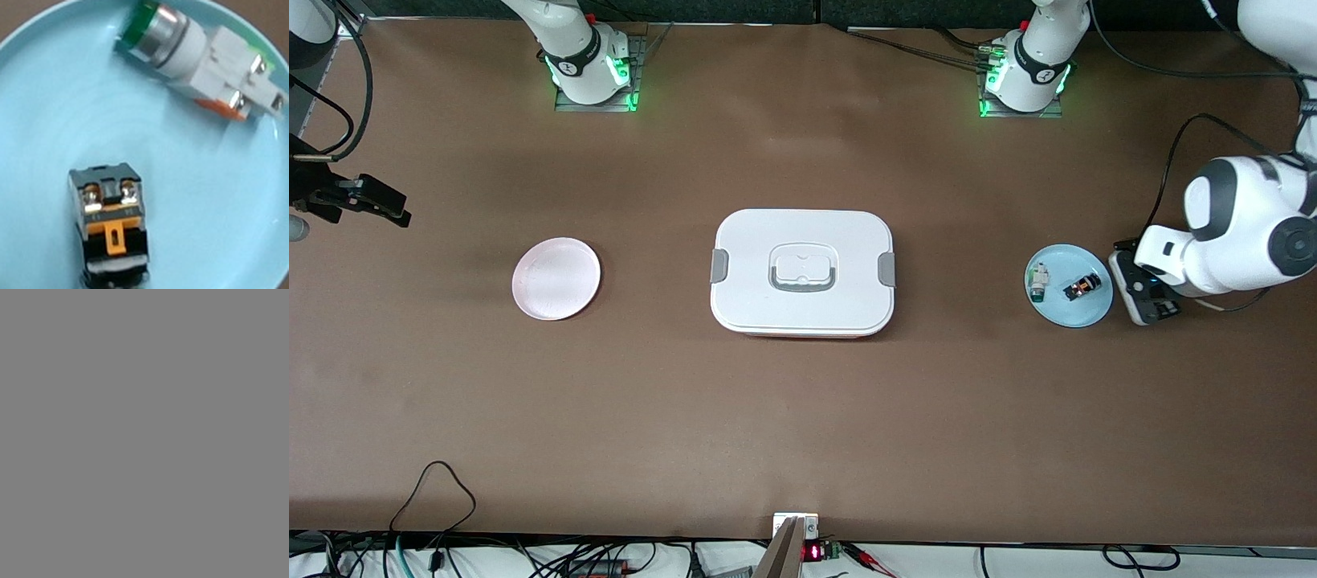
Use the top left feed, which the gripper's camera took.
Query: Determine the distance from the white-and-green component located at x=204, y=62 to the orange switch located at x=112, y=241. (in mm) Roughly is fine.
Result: 88 mm.
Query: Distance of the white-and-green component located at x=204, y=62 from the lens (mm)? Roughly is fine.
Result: 250 mm.
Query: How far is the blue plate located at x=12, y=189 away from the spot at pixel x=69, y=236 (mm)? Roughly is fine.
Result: 37 mm.
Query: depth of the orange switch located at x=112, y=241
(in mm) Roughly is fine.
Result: 252 mm.
